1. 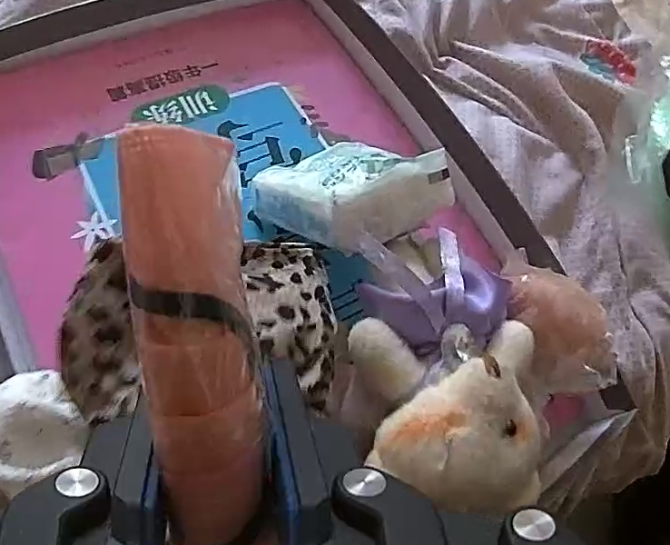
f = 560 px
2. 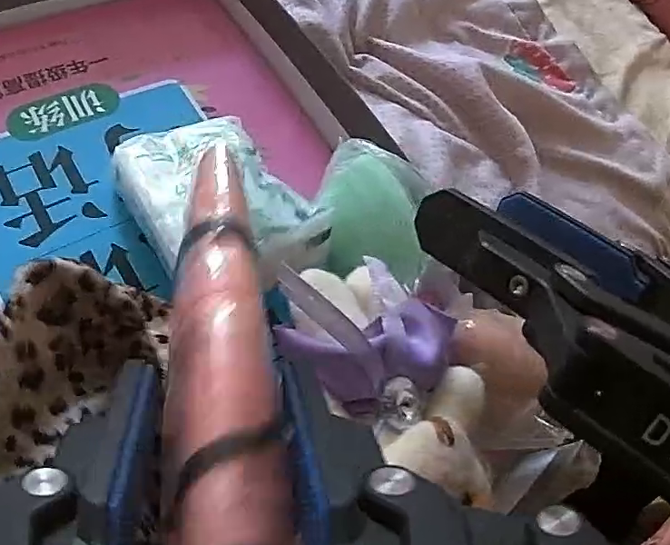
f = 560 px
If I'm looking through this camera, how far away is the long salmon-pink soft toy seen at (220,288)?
13.2 cm.
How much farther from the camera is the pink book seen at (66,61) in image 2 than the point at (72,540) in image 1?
14.8 cm.
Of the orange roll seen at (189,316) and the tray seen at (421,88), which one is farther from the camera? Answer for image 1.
The tray.
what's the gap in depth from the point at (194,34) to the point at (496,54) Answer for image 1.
4.5 cm.
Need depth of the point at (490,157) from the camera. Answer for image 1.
28.2 cm.
